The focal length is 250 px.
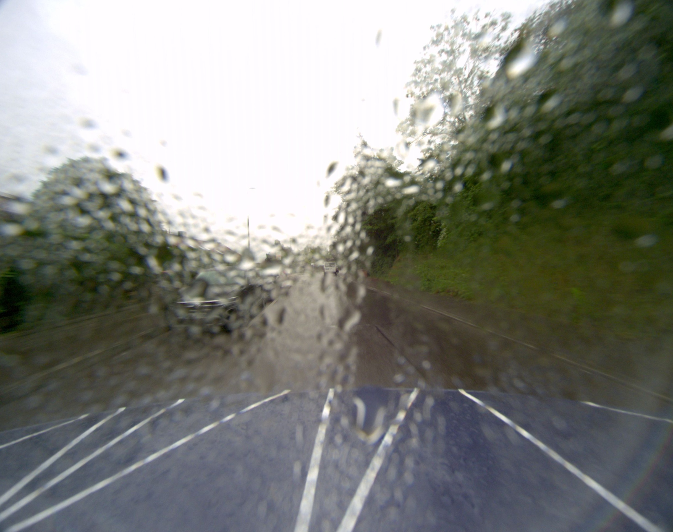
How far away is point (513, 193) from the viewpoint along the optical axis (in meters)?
7.18

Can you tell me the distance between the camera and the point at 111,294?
6854 mm

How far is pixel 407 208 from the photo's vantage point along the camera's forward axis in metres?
14.3

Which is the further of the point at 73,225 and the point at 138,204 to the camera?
the point at 138,204

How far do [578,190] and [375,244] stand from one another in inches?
698

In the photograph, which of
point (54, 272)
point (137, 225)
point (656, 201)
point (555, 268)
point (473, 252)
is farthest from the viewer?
point (473, 252)

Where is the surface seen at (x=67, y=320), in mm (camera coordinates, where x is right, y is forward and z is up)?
(-6116, 5657, -1239)

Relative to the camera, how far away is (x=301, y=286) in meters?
19.1

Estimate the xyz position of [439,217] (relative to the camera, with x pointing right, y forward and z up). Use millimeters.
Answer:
(4963, 12170, 2343)

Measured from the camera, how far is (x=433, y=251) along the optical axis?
13.0m

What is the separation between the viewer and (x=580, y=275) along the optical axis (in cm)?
519

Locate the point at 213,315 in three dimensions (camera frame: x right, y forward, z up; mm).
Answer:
(-2679, 5470, -1071)

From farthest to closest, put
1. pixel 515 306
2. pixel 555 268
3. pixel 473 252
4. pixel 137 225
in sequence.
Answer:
pixel 473 252, pixel 137 225, pixel 515 306, pixel 555 268

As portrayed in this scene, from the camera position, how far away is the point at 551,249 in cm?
613

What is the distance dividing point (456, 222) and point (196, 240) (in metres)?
38.1

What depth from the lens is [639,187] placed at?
4.35 metres

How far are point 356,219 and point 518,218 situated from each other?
1482cm

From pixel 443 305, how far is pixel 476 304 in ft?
3.12

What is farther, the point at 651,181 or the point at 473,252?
the point at 473,252

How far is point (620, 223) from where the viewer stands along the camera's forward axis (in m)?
5.10

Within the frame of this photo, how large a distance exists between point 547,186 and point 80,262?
35.7 feet

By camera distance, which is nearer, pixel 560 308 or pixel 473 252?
pixel 560 308

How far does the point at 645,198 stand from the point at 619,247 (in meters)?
0.90
